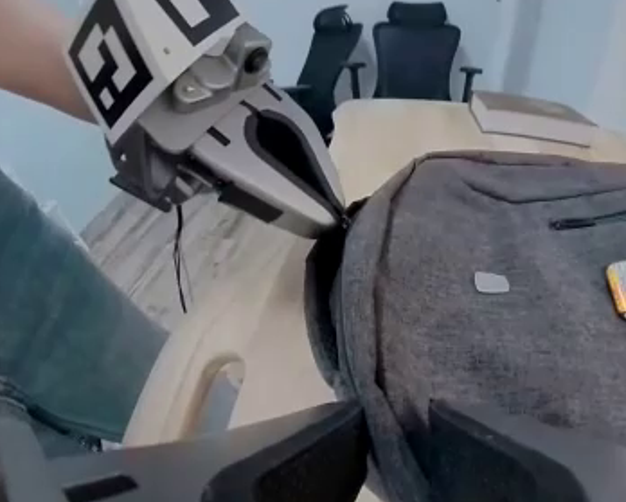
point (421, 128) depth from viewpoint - 0.426 meters
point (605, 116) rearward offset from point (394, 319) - 0.390 meters
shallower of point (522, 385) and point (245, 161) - Point (522, 385)
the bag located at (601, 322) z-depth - 0.093 meters
